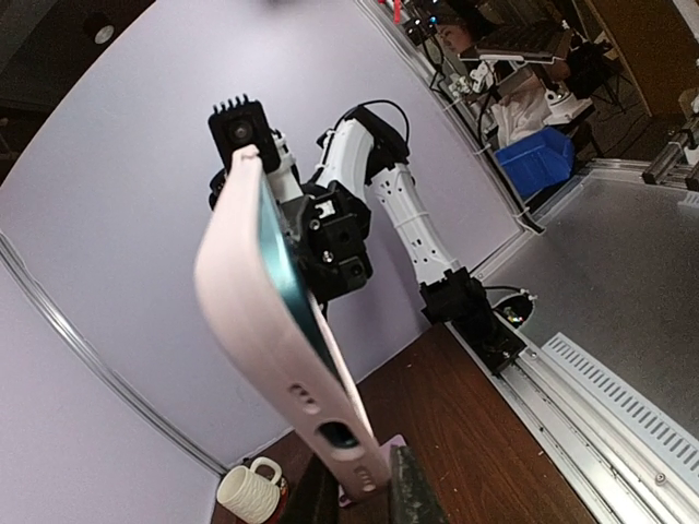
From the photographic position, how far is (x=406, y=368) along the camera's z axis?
0.708 meters

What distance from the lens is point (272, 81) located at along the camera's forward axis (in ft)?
2.136

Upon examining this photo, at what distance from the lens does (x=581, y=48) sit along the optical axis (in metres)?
2.902

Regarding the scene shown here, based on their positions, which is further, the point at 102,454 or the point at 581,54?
the point at 581,54

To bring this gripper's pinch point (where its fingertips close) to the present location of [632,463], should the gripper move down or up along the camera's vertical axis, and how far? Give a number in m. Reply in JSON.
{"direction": "down", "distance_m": 0.144}

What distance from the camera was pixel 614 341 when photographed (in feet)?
1.336

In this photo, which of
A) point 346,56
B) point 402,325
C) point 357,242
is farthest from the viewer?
point 402,325

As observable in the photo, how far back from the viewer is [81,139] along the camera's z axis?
63.1 centimetres

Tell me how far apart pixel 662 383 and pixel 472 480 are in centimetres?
26.3

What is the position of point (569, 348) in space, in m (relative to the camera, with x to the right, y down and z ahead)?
(0.299, 0.108, 0.458)

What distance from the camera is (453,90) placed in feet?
2.202

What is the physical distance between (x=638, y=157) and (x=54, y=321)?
10.253ft

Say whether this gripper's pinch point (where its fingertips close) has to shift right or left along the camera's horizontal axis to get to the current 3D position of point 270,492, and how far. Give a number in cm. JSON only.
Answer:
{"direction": "left", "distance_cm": 16.8}

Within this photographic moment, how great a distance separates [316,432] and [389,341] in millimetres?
758

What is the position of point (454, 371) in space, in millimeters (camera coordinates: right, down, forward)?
(164, 170, 604)

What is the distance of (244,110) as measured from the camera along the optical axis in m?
0.199

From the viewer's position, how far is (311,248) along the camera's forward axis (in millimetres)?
235

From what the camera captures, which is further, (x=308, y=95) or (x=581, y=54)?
(x=581, y=54)

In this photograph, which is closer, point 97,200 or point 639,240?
point 639,240

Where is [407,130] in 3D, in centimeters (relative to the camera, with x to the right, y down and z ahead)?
(9.7, -28.7, 69.8)

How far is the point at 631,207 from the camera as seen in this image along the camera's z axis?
56.2 centimetres

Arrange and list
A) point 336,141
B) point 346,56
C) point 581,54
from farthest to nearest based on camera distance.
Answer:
point 581,54
point 346,56
point 336,141

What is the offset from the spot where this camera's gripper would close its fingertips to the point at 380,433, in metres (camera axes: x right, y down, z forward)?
(0.036, 0.229, 0.510)

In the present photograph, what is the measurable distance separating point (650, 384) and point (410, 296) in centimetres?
52.0

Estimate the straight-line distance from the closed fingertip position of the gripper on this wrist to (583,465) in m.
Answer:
0.368

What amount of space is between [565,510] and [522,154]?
2.733 feet

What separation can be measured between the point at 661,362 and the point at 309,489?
45.6cm
